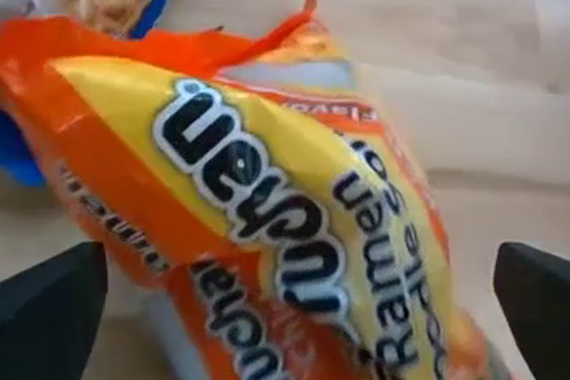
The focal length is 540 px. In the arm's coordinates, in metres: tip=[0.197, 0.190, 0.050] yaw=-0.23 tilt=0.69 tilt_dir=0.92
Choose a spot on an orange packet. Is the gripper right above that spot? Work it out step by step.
Orange packet: at (285, 250)
Where the gripper would land: (305, 264)
Offset right in the picture ≈ -0.007 m
Offset up in the picture ≈ 0.002 m
Picture right, in the arm's axes = (cos(yaw), sin(yaw)) = (cos(-0.23), sin(-0.23)) = (0.974, -0.228)
Picture up, in the arm's axes = (-sin(yaw), cos(yaw)) = (0.228, 0.974)
Move = offset right × picture right + offset up × picture up = -0.007 × (0.974, -0.228) + 0.002 × (0.228, 0.974) = (-0.006, 0.004) m
Target = tip + move = (0.197, 0.190) + (-0.006, 0.004) = (0.191, 0.194) m
Length of the move = √((-0.006)² + 0.004²) = 0.007 m
Lined up (within 0.02 m)? 0.007 < 0.02, so yes
